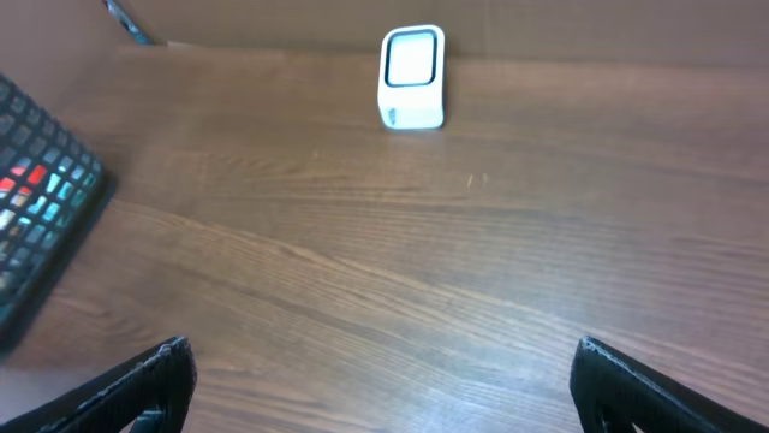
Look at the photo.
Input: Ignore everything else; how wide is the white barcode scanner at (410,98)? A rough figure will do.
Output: 9 centimeters or so.
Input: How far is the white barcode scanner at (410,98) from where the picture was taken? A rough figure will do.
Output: About 53 centimeters from the camera.
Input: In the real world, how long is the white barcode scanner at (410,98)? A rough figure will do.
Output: It's about 14 centimeters long.
